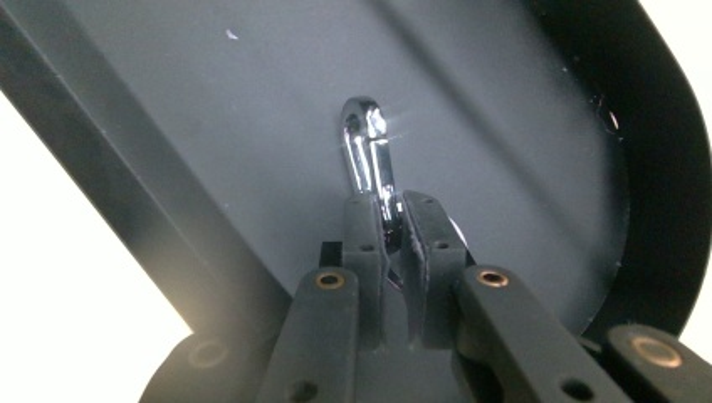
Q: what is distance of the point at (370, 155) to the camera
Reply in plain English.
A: Estimated at 11.3 cm.
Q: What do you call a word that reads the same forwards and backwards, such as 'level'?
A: A word that reads the same in both directions is called a palindrome.
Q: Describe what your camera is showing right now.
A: My gripper is reaching into a dark, raised-edge tray, with a shiny metal clip at its fingertips.
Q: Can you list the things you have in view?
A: I can see my dark gripper fingers, a shiny metal clip, and a dark tray with raised sides against a bright white background.
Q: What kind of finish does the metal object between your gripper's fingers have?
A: Shiny and mirror-like
